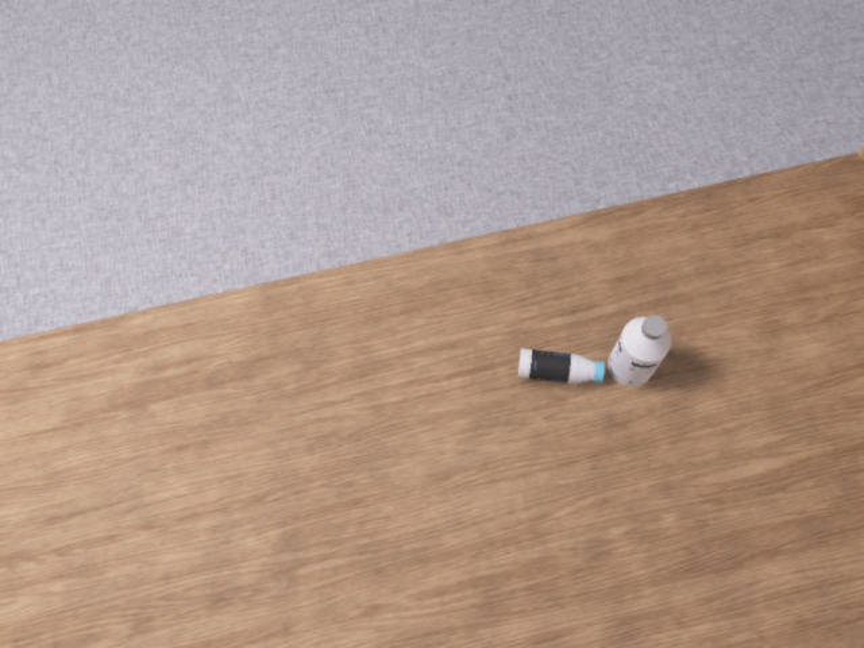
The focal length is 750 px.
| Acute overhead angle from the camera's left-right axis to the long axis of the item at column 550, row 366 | 8 deg |
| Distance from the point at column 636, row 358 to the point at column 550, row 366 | 13cm |
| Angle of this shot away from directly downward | 24 deg |
